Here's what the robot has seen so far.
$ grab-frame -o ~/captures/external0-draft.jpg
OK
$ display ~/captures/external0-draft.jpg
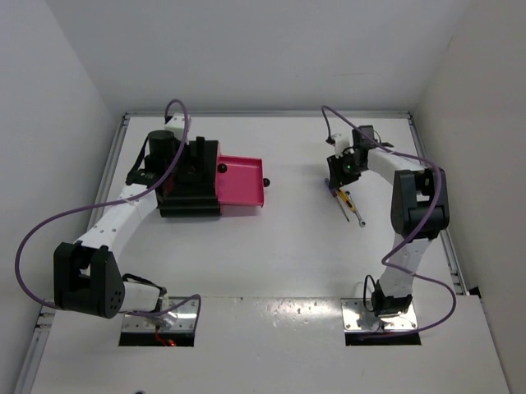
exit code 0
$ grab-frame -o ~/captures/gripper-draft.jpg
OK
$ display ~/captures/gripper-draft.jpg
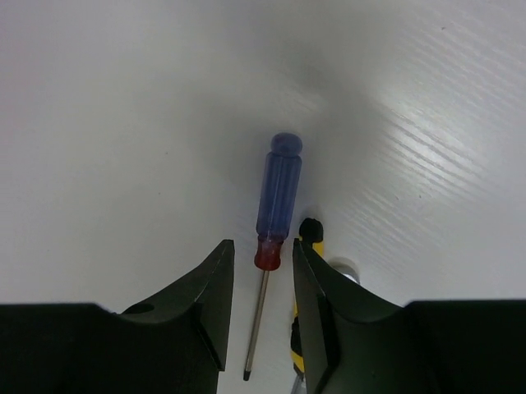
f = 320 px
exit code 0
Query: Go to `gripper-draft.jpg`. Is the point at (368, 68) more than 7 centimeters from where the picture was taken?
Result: yes
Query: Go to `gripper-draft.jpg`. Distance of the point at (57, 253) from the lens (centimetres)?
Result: The camera sees the point at (57, 253) at a depth of 21.7 centimeters.
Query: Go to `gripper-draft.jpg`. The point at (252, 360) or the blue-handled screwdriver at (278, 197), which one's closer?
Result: In the comparison between the blue-handled screwdriver at (278, 197) and the point at (252, 360), the closer to the camera is the blue-handled screwdriver at (278, 197).
